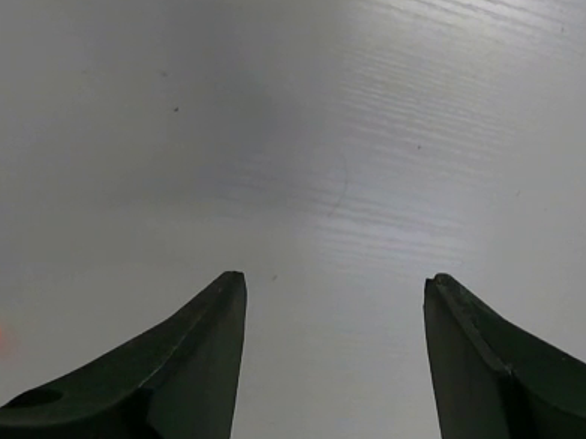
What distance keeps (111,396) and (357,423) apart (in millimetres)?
264

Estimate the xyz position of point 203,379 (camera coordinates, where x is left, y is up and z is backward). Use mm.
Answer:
(15, -27, -103)

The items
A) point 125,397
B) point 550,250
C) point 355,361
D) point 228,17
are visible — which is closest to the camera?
point 125,397

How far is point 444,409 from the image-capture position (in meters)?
0.12

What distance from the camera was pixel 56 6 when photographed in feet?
0.73

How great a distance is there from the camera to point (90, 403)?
2.89 inches

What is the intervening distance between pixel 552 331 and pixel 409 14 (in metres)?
0.18

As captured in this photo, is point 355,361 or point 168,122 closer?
point 168,122

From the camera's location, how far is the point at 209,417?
10.8 centimetres

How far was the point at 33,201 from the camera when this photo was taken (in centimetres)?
25.8

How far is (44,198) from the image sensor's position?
258 mm

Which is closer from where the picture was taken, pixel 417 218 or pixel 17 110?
pixel 17 110

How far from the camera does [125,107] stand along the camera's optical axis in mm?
239

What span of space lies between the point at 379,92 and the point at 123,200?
117 mm

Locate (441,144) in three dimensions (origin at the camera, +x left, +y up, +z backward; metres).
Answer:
(-0.063, 0.032, -0.245)

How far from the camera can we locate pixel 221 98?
0.777 ft

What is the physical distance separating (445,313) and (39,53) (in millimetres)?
188

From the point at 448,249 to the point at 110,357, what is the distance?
0.657 ft

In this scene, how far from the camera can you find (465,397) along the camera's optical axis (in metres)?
0.10

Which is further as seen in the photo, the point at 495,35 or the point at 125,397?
the point at 495,35

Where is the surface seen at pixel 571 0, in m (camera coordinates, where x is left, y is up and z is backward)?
(-0.108, 0.085, -0.217)

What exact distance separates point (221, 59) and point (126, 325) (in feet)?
0.45

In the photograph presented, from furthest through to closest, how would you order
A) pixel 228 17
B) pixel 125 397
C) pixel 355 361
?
1. pixel 355 361
2. pixel 228 17
3. pixel 125 397
